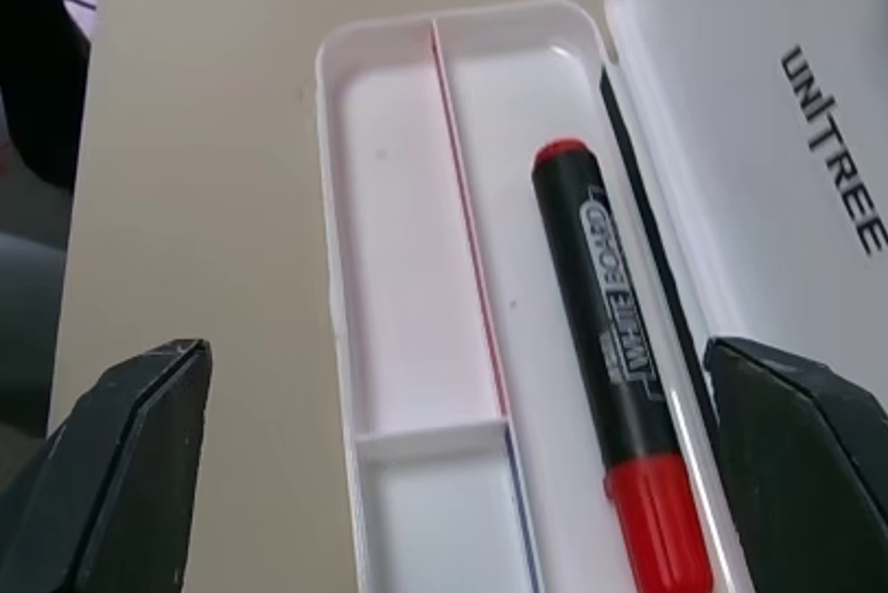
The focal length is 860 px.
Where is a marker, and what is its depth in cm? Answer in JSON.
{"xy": [646, 469], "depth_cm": 19.2}
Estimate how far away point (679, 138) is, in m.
0.231
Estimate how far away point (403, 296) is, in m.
0.230
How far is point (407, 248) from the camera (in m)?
0.237
